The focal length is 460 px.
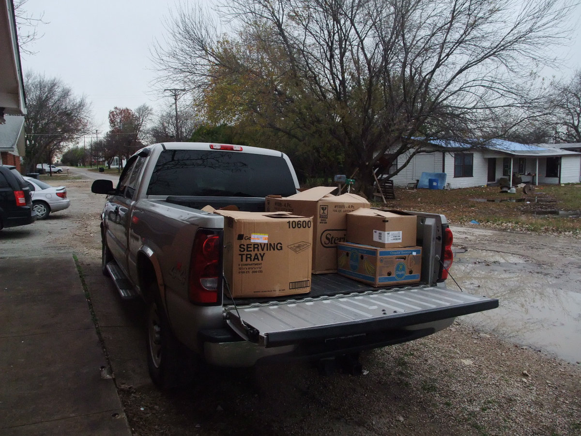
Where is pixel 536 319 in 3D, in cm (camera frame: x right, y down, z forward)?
(307, 127, 570)

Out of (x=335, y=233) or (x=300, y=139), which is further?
(x=300, y=139)

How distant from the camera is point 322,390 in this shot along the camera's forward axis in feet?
12.4

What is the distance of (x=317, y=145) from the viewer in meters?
22.5

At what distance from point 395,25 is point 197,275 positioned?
693 inches

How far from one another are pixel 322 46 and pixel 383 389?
18213mm

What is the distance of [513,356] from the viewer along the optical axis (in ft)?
15.1

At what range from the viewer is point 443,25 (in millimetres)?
18031

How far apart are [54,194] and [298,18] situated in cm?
1180

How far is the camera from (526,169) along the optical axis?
118 ft

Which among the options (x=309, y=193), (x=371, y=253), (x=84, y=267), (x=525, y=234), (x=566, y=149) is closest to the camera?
(x=371, y=253)

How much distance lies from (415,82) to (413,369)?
17.2 metres

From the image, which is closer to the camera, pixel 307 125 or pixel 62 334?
pixel 62 334

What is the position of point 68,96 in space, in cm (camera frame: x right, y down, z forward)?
(-2411, -1322, 4962)

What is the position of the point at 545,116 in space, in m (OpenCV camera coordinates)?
(10.34, -4.09, 18.53)

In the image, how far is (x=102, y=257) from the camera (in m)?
7.23

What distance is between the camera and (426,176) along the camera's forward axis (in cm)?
3019

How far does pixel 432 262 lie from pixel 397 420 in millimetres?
1249

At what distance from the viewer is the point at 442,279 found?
149 inches

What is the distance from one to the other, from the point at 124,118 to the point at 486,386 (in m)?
82.8

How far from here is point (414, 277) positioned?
3752 mm

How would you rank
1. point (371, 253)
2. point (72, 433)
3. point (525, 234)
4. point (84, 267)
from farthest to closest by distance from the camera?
point (525, 234) → point (84, 267) → point (371, 253) → point (72, 433)

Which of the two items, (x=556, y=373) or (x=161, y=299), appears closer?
(x=161, y=299)
